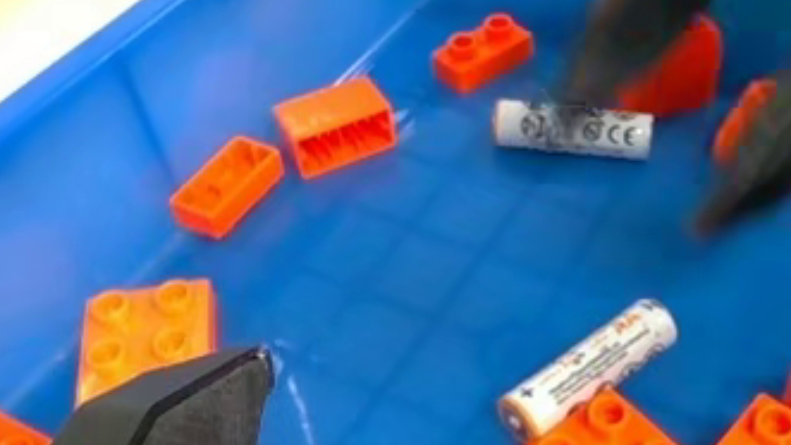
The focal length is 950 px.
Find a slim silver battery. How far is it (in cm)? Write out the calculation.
Pixel: (644, 328)
Edge pixels: (509, 425), (669, 313)
Apparent span = √((669 − 509)² + (425 − 313)²) = 195 px
Physical span ≈ 4.7 cm
Depth = focal length × physical span ÷ apparent span = 950 × 4.7 ÷ 195 = 22.9 cm
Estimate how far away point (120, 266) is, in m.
0.24
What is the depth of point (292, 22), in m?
0.28
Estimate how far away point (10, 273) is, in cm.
21.3
